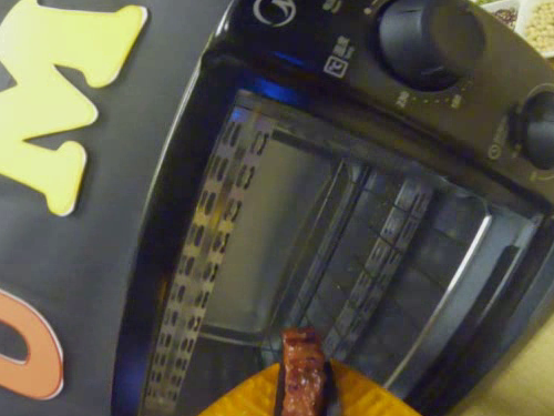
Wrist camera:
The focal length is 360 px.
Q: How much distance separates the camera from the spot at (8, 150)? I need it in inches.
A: 17.5 inches
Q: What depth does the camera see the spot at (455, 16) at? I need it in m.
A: 0.087 metres
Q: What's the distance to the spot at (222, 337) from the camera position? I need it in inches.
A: 14.4 inches
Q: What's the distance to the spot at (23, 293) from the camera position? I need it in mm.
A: 471 millimetres
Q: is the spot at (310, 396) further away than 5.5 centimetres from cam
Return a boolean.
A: true
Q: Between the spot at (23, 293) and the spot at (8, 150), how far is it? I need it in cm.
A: 26.8 centimetres
